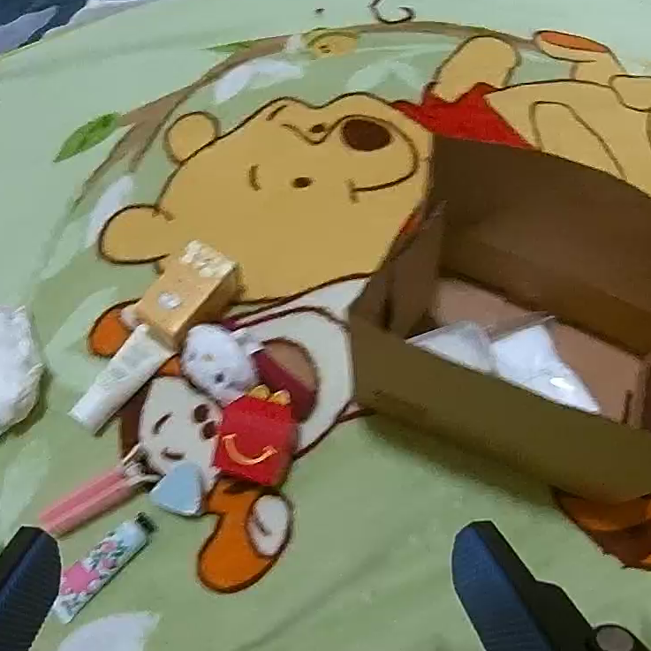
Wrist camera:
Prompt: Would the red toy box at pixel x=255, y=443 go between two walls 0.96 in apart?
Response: no

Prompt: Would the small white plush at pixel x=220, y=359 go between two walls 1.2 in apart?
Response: no

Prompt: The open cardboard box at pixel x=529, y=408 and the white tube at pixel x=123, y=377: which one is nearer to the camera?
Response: the open cardboard box

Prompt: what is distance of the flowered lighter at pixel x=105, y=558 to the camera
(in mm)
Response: about 394 mm

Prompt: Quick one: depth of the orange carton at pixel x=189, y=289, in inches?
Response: about 17.2 in

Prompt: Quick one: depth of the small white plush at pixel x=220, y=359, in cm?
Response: about 40.8 cm

